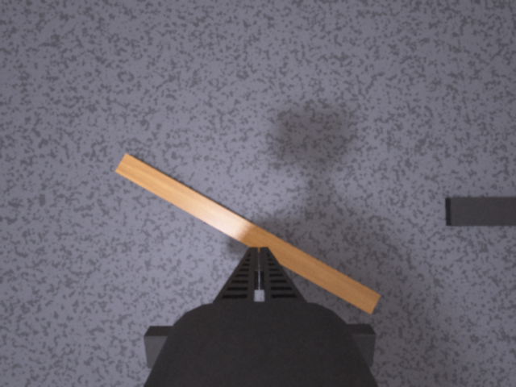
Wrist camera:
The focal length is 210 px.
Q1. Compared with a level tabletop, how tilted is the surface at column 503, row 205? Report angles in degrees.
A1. 0°

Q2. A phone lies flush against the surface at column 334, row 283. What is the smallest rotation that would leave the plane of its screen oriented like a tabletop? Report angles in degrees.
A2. 0°

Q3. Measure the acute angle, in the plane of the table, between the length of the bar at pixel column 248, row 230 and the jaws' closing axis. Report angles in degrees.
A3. 30°

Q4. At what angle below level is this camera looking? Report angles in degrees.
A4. 88°

